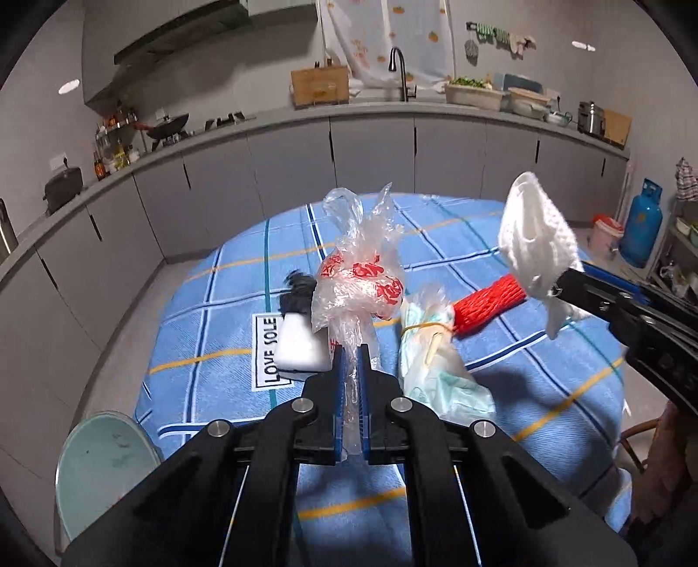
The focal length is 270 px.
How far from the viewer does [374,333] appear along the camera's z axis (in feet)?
0.441

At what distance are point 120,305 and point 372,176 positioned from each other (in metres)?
1.580

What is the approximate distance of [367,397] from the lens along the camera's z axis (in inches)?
3.32

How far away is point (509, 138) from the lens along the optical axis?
1.185 metres

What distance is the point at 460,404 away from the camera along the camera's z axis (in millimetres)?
160

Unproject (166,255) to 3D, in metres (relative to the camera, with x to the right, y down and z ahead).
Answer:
(-1.263, -0.216, 1.544)

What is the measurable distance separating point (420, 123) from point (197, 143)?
1171 millimetres

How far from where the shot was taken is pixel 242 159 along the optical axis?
4.014 feet

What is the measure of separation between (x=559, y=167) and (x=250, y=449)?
6.756ft

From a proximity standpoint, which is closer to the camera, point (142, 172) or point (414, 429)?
point (414, 429)

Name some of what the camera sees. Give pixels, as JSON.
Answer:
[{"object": "rubber band", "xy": [427, 325]}]

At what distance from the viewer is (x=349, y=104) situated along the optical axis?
110.3 centimetres

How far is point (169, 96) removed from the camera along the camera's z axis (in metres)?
1.284

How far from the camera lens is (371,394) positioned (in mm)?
86

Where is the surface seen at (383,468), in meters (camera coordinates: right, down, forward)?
(0.023, 0.125, 0.154)

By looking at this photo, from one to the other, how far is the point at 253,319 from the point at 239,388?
0.087 m

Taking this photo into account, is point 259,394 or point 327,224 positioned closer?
point 259,394
